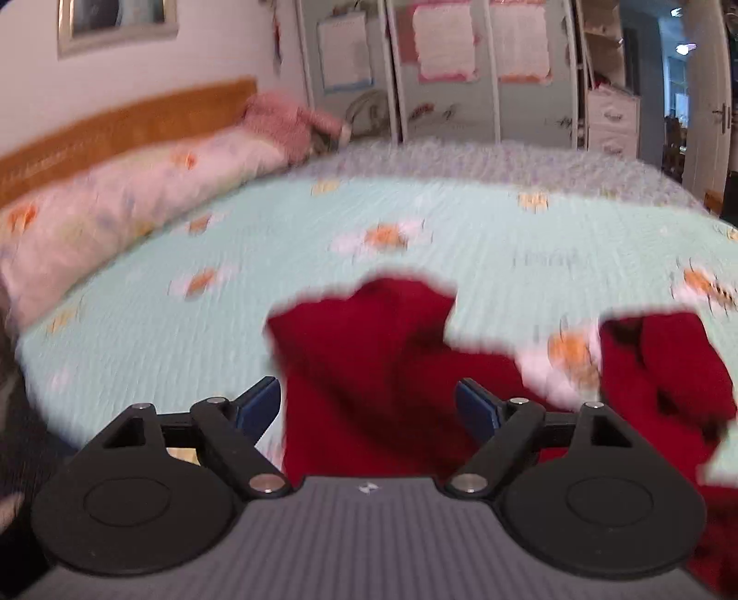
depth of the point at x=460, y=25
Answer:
165.1 cm from the camera.
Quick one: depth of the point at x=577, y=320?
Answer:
Approximately 35.0 cm.
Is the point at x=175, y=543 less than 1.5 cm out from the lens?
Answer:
Nope
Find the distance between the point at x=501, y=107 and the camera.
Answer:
Around 190.4 cm.
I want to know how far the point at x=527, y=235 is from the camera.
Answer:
Roughly 54.4 cm.
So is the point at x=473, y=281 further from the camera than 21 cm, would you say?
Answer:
Yep
